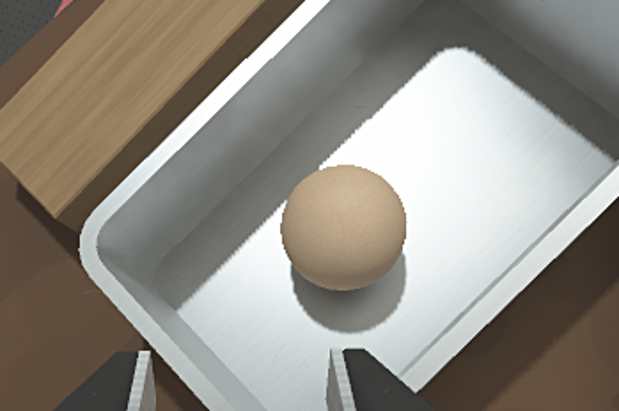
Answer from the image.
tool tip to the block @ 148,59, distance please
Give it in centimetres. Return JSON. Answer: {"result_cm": 13.7}
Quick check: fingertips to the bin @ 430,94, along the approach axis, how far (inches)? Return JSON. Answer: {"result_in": 5.1}
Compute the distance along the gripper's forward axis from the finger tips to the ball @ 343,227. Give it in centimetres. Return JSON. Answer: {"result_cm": 6.7}
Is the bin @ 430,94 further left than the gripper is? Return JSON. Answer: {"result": false}
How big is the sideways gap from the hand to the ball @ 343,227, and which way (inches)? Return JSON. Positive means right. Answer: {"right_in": 1.2}
